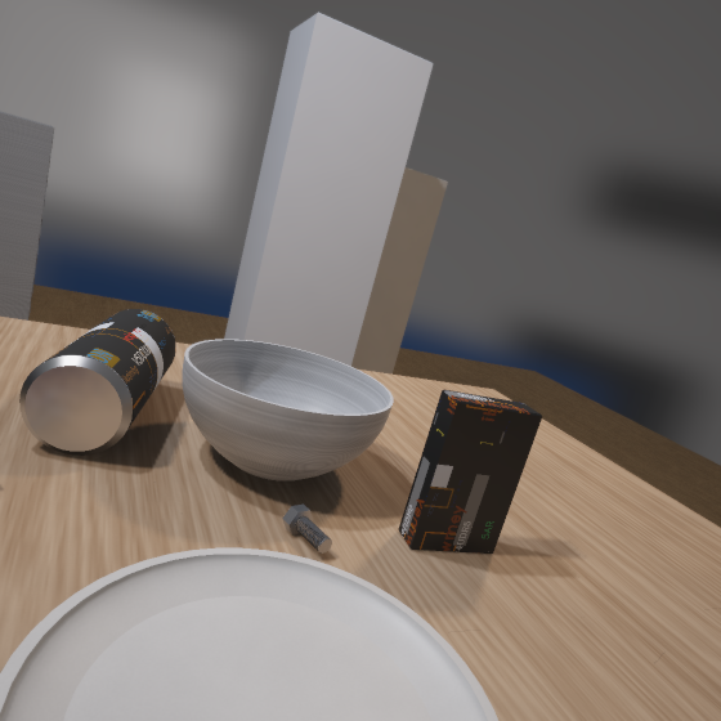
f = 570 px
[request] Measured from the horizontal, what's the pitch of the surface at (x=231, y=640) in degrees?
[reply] 0
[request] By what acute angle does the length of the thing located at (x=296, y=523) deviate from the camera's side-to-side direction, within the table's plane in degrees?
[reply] 49
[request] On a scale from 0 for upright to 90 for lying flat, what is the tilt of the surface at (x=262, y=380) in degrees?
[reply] 25
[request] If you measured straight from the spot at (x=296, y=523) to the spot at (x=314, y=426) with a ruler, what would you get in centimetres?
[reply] 4.6
